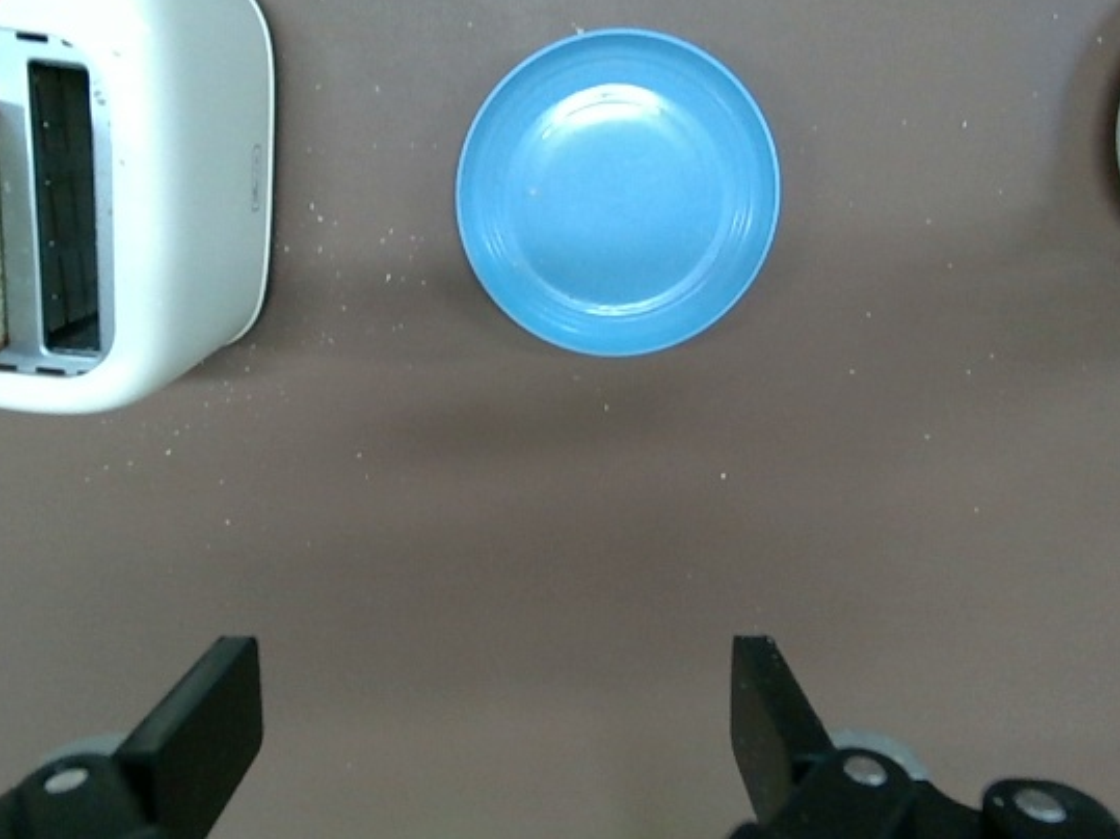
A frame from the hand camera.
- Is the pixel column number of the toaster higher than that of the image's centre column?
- no
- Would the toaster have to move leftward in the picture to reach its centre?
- no
